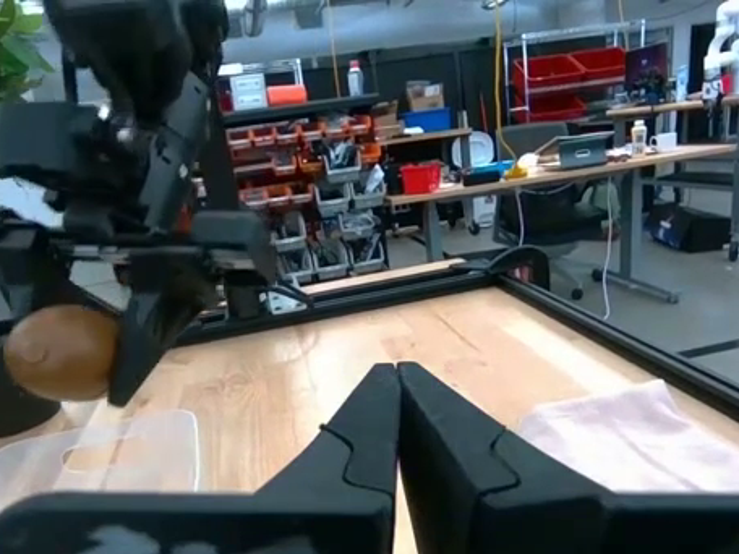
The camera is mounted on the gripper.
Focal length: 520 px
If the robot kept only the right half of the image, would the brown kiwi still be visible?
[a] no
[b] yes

[a] no

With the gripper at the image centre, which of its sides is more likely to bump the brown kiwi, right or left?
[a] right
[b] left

[b] left

